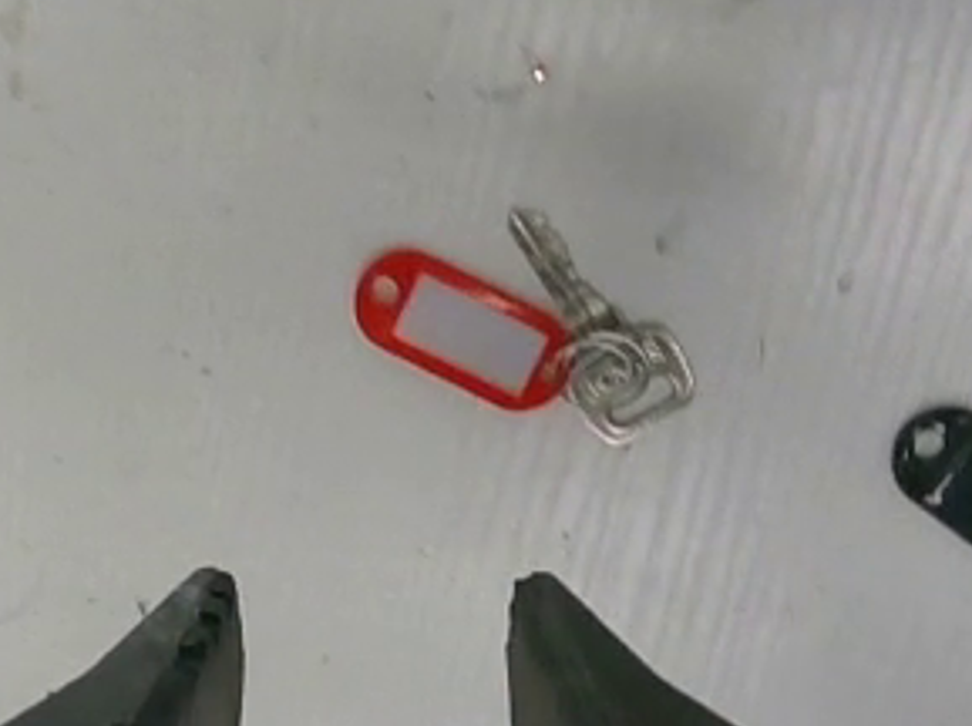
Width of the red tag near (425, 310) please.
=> Approx. 0.021 meters
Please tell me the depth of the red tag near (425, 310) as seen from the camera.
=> Approx. 0.279 meters
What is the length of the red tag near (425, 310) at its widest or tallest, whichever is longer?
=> Approx. 0.048 meters
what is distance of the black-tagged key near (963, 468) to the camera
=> Approx. 0.262 meters
